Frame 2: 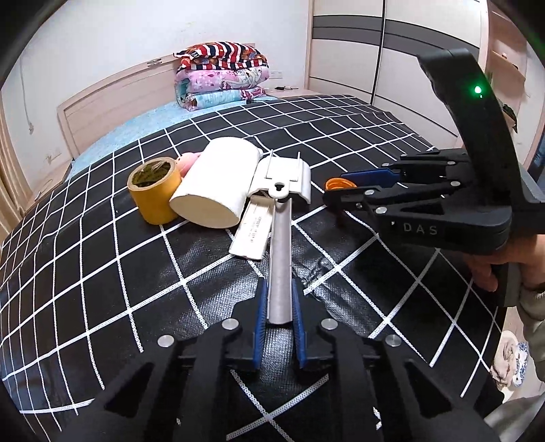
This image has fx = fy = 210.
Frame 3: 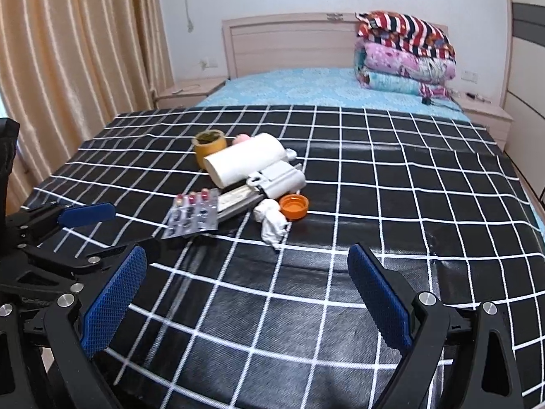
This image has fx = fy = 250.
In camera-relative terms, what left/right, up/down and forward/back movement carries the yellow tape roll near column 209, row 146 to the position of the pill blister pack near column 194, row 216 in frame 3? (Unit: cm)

left 0.6, down 8.6, back 6.6

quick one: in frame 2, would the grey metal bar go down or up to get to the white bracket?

up

